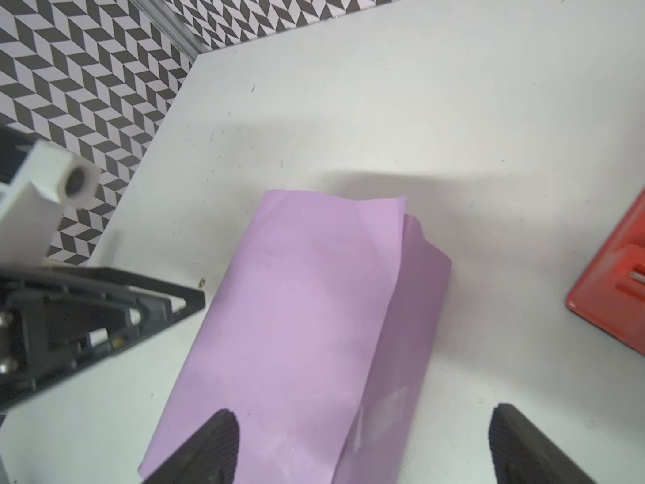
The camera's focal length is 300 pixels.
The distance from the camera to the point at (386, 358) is 15 centimeters.
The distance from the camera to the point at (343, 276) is 16 centimeters.
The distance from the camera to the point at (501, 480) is 8 centimeters.
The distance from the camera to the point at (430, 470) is 17 centimeters.
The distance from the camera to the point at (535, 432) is 7 centimeters.
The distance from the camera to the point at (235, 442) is 9 centimeters.
